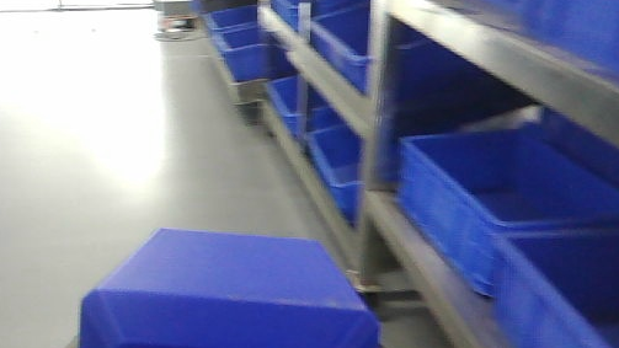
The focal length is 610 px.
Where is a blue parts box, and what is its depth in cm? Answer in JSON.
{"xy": [457, 217], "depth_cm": 116.1}
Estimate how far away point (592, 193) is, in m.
1.208
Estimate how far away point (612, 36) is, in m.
0.743
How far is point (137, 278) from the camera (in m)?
0.102
